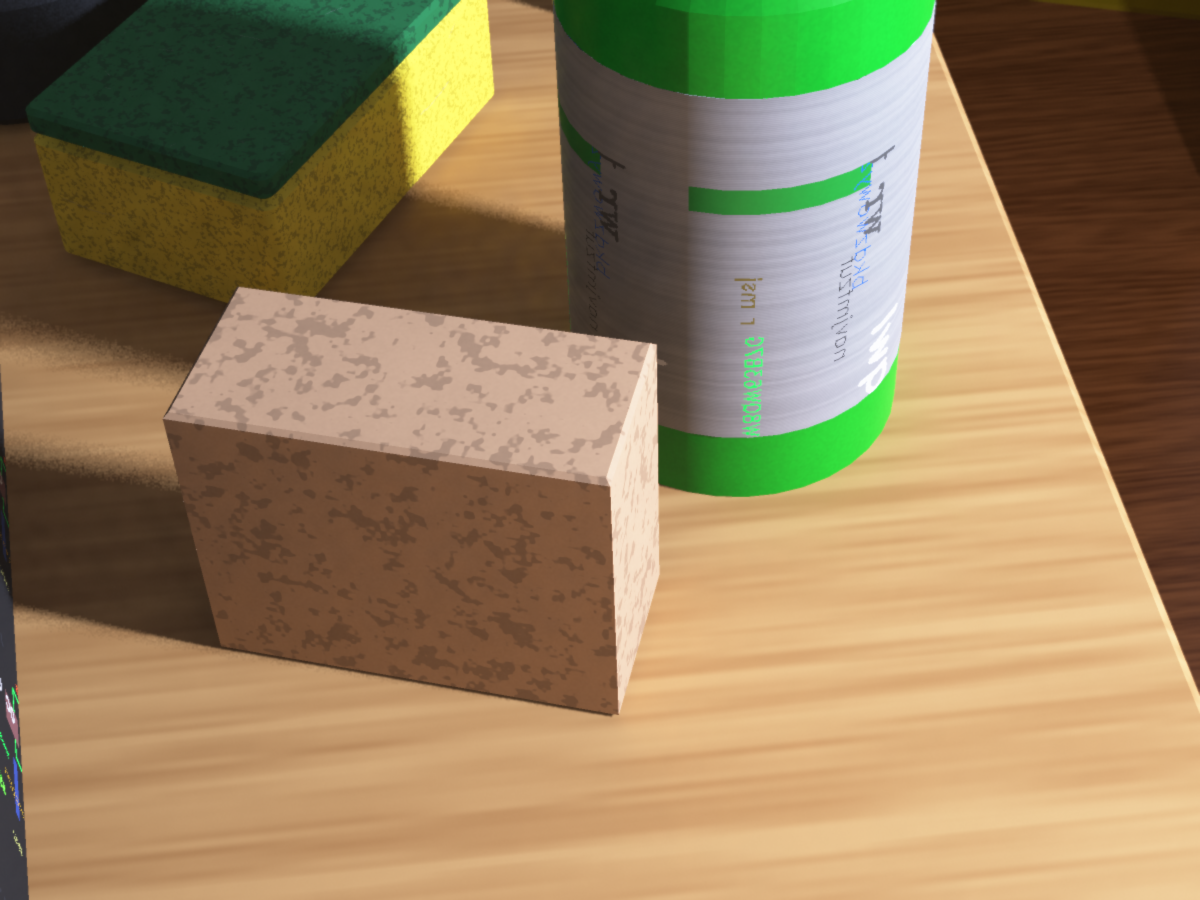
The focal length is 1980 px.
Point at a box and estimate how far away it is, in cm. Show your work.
Location: (424, 494)
Endpoints: (175, 466), (658, 532)
Size in the image = √((658 - 175)² + (532 - 466)²) = 487 px
Actual size ≈ 7.9 cm
Distance = focal length · actual size / size in the image = 1980 · 7.9 / 487 = 32.1 cm
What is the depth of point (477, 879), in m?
0.300
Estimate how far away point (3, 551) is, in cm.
34.1
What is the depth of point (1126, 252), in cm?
186.0
